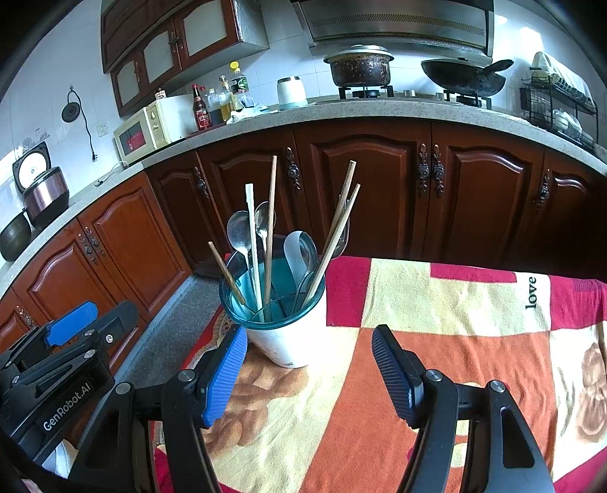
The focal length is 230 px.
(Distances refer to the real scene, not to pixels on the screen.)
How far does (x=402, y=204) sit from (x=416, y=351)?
0.512 meters

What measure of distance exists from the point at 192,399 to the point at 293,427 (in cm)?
22.3

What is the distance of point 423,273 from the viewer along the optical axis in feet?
1.044

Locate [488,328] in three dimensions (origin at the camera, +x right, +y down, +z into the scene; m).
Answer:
(0.269, 0.087, 0.261)

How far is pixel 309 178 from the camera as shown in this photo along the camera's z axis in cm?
70.0

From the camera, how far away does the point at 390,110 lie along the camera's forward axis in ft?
1.539

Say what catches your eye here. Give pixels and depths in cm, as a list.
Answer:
- cloth-covered table [436, 341]: 27.9 cm

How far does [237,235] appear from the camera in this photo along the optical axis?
0.272 metres

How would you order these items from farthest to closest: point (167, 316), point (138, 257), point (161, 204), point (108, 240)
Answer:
point (167, 316) > point (161, 204) > point (138, 257) > point (108, 240)

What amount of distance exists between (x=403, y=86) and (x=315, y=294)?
1.131 meters

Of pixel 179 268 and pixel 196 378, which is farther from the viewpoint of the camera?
pixel 179 268

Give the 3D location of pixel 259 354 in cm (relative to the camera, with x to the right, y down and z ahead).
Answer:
(-6.8, 12.5, 32.3)

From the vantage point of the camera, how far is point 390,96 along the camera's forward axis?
65.5cm

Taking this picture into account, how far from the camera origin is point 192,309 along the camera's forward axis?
45.44 inches

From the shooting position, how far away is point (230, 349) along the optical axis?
95mm

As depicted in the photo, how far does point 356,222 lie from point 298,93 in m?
0.515

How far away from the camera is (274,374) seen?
0.294m

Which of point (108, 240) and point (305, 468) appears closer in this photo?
point (305, 468)
